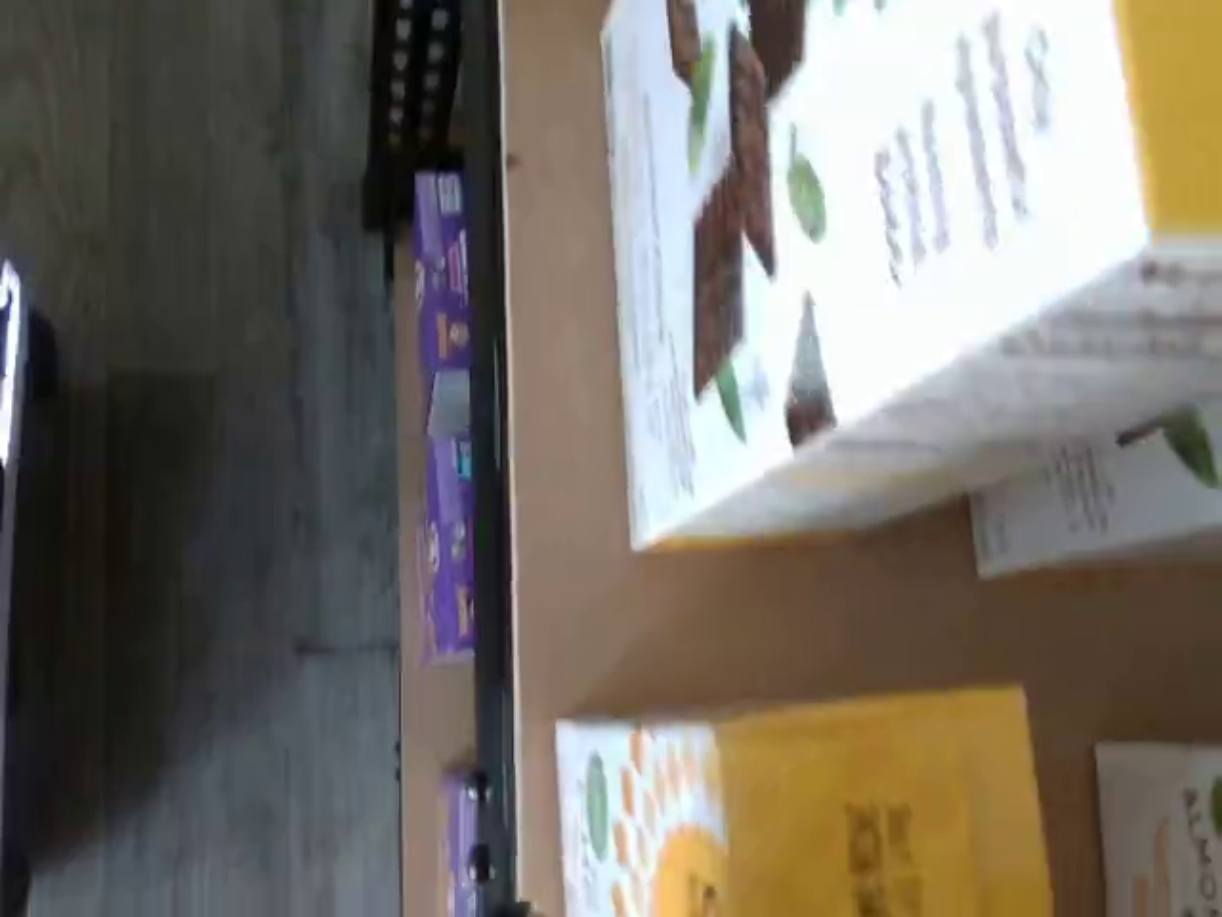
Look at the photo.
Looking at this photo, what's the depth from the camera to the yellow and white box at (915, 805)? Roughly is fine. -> ~0.15m
